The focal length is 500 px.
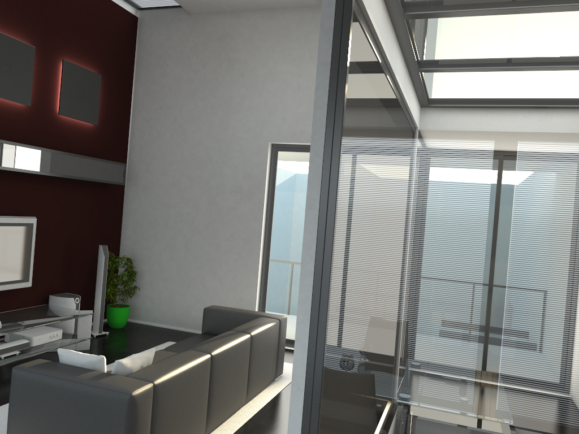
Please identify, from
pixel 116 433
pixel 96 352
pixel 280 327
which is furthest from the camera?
pixel 96 352

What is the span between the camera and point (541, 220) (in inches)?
60.6

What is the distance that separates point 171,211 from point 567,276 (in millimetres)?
6234

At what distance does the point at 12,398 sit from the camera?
313cm

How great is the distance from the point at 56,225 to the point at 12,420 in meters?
3.56

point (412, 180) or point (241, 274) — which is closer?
point (412, 180)

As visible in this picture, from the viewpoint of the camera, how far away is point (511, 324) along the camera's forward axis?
156 cm

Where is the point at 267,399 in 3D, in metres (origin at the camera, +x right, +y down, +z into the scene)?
(-0.20, 1.71, 4.71)

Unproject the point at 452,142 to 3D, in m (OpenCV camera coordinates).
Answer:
(0.53, -0.24, 1.63)

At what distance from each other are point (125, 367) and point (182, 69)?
506cm

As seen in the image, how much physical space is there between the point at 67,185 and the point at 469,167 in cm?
587

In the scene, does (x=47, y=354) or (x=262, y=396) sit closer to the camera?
(x=262, y=396)

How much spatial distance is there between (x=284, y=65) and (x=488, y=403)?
5772 mm

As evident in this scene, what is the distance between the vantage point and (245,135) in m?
6.85

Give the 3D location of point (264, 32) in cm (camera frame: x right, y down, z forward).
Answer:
(-33, -250, 679)

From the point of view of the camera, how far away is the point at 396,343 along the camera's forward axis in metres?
1.67

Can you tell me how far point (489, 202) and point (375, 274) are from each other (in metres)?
0.44

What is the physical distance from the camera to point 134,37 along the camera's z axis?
24.3 feet

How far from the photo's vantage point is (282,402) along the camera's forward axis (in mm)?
4697

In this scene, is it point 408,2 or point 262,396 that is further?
point 262,396

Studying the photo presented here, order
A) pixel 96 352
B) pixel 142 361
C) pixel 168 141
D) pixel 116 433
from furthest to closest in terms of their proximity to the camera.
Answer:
pixel 168 141
pixel 96 352
pixel 142 361
pixel 116 433

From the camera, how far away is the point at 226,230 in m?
6.91

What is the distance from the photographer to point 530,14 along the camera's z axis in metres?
1.56
